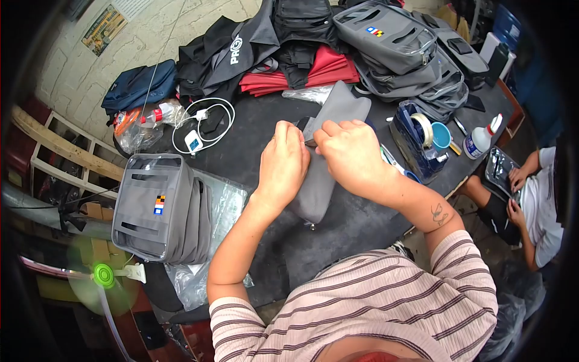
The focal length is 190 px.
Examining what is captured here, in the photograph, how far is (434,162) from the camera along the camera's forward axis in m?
0.331

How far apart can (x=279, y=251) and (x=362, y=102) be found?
1.333 feet

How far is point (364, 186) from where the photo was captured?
0.676ft

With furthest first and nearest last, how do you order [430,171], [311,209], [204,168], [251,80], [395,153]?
[204,168] > [251,80] > [395,153] > [430,171] > [311,209]

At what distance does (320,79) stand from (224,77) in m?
0.340

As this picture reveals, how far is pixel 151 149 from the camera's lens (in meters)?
0.767

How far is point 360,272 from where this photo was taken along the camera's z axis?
0.831 feet

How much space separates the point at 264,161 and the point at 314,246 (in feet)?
0.951

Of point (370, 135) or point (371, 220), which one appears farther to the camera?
point (371, 220)

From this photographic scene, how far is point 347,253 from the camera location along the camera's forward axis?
1.398ft

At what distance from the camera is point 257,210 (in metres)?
0.264

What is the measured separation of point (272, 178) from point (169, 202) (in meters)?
0.279

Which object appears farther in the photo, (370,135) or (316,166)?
(316,166)

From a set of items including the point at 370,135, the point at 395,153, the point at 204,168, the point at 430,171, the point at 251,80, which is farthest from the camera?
the point at 204,168

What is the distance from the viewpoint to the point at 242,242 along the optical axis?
27.0cm

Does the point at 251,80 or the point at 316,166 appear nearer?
the point at 316,166

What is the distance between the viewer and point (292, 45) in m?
0.491

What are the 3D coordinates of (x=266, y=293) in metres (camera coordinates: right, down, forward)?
(-0.052, 0.309, 0.440)

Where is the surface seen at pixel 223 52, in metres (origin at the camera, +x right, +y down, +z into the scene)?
(-0.248, -0.506, 0.581)

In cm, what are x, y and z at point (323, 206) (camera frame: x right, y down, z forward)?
(5.9, 4.2, 28.8)

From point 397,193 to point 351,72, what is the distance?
449 mm

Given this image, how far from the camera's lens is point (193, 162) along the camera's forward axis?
0.652 m

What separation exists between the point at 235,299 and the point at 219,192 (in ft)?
1.202
